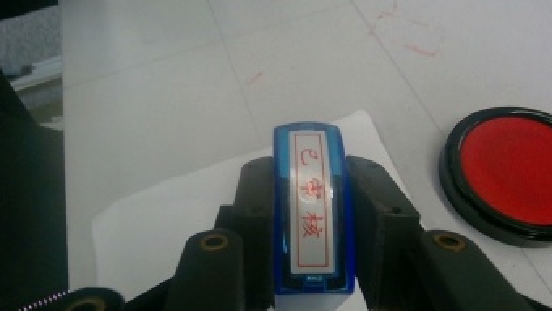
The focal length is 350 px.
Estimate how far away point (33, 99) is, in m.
1.162
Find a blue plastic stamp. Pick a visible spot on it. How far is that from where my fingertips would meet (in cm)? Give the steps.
Where the fingertips would meet: pixel (305, 186), depth: about 11.2 cm
Blue plastic stamp: pixel (313, 211), depth: about 8.6 cm
Forward = object depth - fingertip depth = 8.6 - 11.2 = -2.6 cm
Right of the fingertips: about 0.0 cm
Down from the fingertips: about 0.4 cm
Distance = sqrt(forward^2 + right^2 + down^2) = sqrt((-2.6)^2 + 0.0^2 + 0.4^2) = 2.6 cm
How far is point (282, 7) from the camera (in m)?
0.242
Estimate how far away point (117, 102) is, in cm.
21.3
